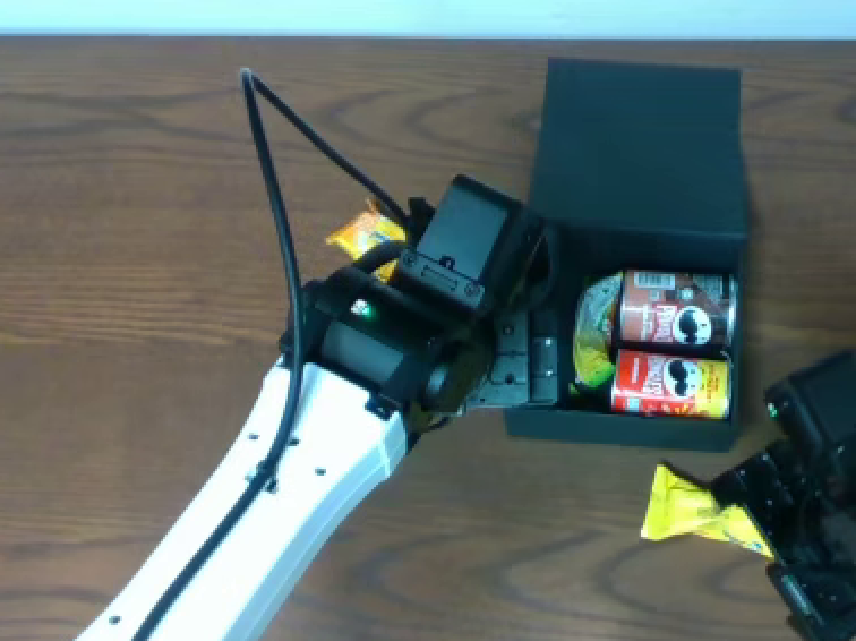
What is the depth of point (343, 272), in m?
0.497
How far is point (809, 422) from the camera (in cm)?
61.3
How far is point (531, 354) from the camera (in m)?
0.682
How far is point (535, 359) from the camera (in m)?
0.682
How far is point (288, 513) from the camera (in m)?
0.440
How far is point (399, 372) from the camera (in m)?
0.471
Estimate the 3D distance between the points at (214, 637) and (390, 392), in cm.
12.7
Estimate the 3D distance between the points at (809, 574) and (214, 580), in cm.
39.8
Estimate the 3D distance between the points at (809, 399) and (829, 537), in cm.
9.1
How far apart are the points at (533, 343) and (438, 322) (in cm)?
19.8
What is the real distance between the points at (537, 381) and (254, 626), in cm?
28.4
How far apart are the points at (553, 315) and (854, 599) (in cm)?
27.7
